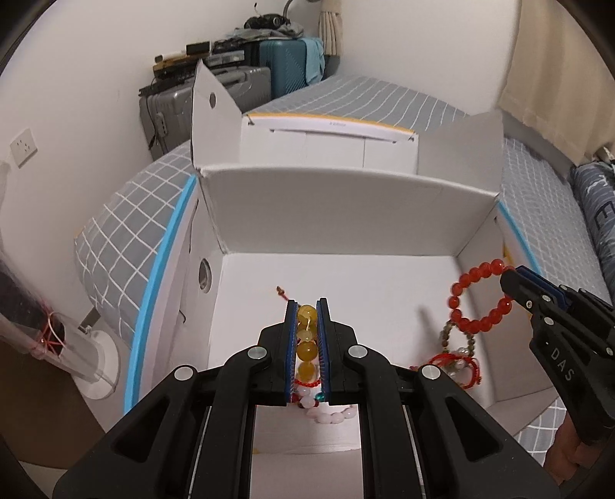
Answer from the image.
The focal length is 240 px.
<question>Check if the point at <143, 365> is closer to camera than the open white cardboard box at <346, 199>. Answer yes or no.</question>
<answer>yes</answer>
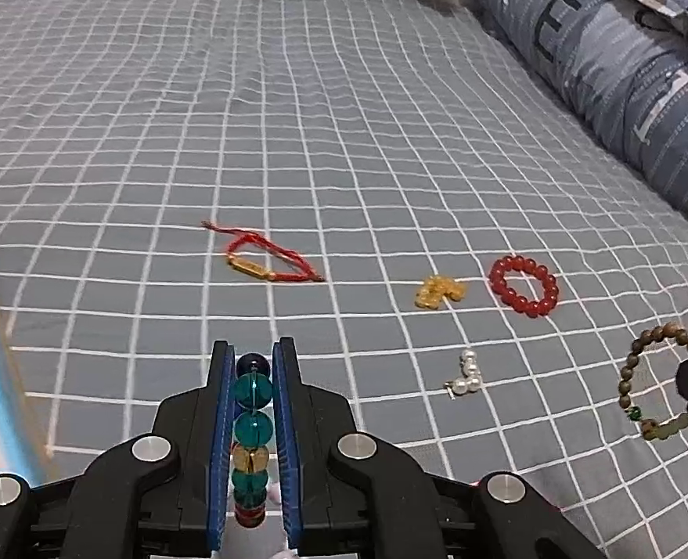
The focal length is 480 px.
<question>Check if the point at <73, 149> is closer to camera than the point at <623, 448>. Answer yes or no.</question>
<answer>no</answer>
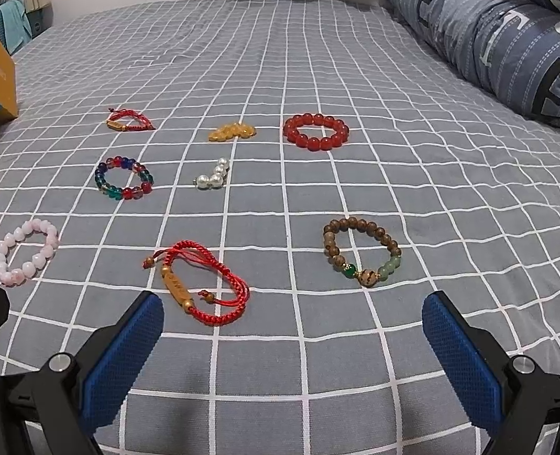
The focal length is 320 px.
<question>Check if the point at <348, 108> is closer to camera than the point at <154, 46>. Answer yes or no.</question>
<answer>yes</answer>
